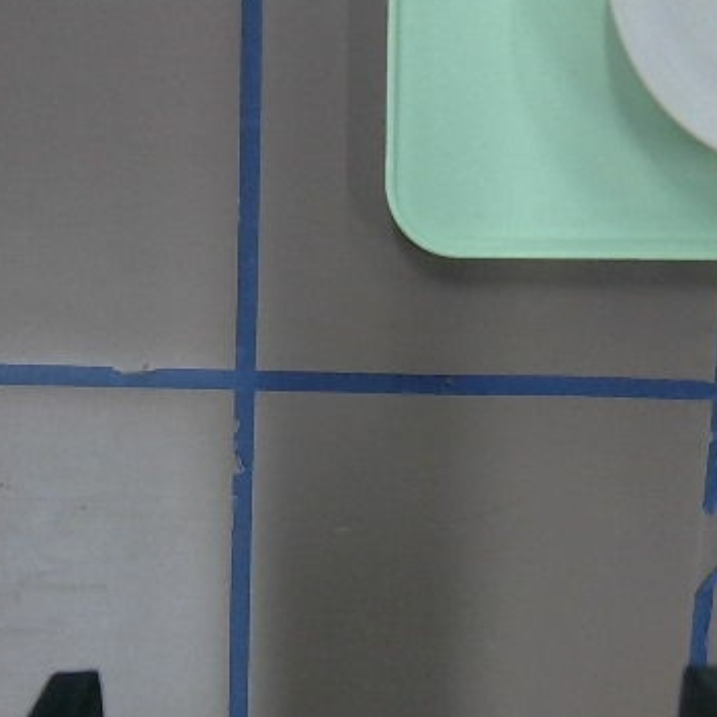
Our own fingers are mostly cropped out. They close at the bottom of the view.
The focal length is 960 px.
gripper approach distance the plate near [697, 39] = 13 in.
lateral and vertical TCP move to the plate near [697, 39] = Right by 6 in, up by 7 in.
